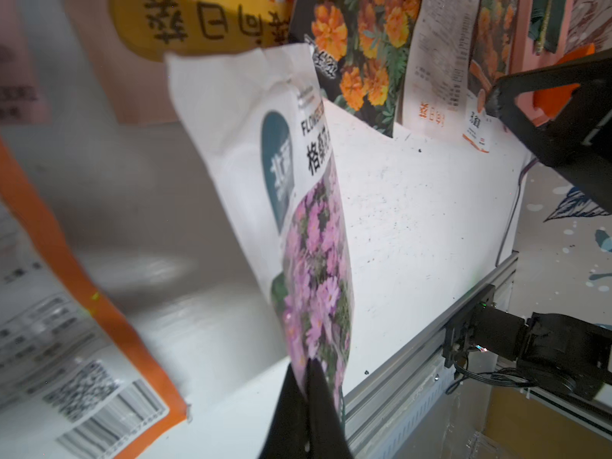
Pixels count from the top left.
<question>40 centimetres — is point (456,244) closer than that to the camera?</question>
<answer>Yep.</answer>
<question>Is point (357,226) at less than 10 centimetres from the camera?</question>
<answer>Nope.</answer>
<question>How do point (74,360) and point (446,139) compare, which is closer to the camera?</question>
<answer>point (74,360)</answer>
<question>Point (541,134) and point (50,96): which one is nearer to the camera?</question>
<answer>point (50,96)</answer>
